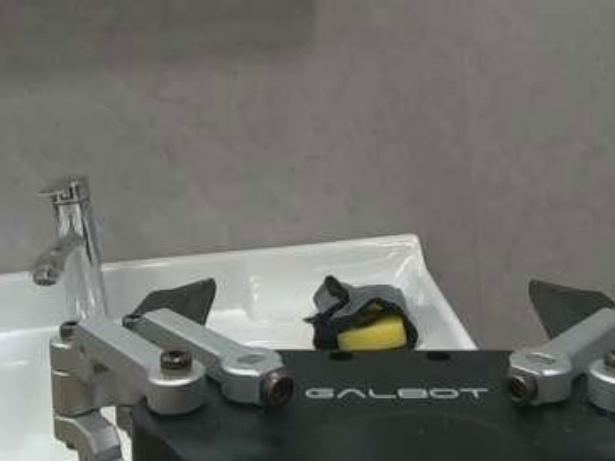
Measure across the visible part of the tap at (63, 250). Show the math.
Physical size ≈ 15.0 cm
Opposite edges: (55, 183), (71, 308)
Apparent size = √((71 - 55)² + (308 - 183)²) = 126 px
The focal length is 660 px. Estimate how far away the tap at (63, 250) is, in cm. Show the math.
Distance = focal length × physical size / apparent size = 660 × 15.0 / 126 = 78.6 cm
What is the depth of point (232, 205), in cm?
84.9
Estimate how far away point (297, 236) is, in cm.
85.8
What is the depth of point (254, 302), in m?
0.81
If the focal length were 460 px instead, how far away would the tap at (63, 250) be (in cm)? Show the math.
Distance = focal length × physical size / apparent size = 460 × 15.0 / 126 = 54.8 cm
